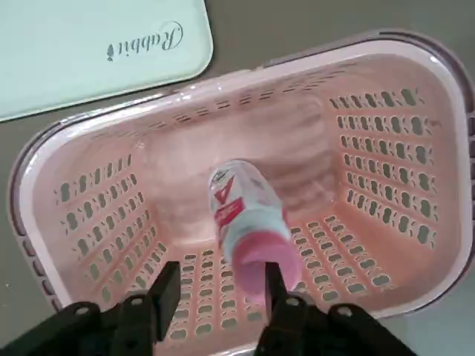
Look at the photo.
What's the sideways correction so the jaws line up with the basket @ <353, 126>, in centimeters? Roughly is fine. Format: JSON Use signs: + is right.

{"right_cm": 12}

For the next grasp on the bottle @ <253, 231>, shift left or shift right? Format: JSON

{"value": "right"}

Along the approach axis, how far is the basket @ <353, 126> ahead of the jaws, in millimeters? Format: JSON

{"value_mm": 152}

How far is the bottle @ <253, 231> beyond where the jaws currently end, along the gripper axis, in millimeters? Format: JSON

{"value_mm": 13}

